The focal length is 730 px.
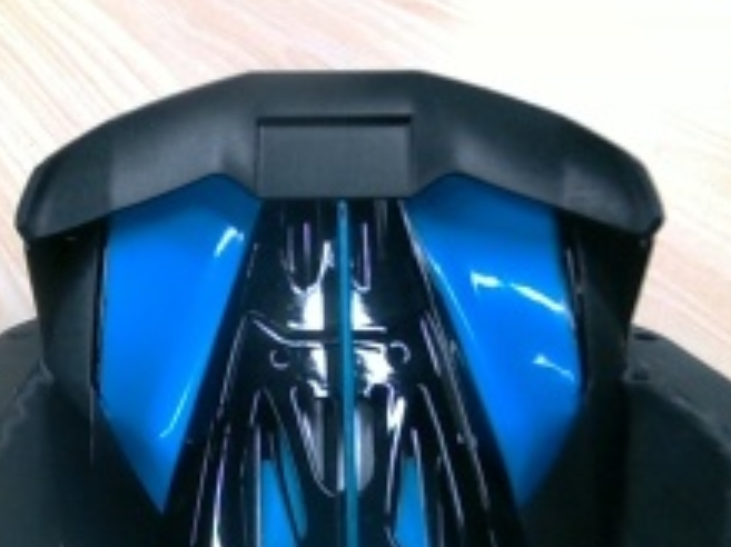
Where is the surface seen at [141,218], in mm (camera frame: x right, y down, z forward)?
(-25, -6, 79)

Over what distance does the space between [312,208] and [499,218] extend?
20mm

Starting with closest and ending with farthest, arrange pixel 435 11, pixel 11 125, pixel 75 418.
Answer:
pixel 75 418
pixel 11 125
pixel 435 11

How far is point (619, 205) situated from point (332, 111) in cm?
3.2

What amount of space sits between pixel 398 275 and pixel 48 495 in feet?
0.149

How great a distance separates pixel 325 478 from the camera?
78 millimetres

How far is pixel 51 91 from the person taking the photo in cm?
31.6

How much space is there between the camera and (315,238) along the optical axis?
0.267ft

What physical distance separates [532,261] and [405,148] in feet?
0.060

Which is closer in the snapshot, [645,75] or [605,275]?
[605,275]

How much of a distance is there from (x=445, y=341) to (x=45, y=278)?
1.78 inches

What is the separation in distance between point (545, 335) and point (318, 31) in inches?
11.29

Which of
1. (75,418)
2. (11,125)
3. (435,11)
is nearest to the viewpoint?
(75,418)

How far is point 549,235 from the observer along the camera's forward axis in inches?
3.26

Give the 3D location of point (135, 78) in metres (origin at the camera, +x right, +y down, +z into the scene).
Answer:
(-0.104, -0.088, 0.321)

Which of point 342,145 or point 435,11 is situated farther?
point 435,11

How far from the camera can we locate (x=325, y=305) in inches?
3.16

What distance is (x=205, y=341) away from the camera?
78mm

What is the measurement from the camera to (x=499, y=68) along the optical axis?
0.323 metres

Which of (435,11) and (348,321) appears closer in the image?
(348,321)

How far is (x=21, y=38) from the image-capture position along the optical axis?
0.338 metres

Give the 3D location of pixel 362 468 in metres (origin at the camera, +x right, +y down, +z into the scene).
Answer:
(0.000, 0.021, 0.079)

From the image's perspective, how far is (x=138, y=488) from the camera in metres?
0.076
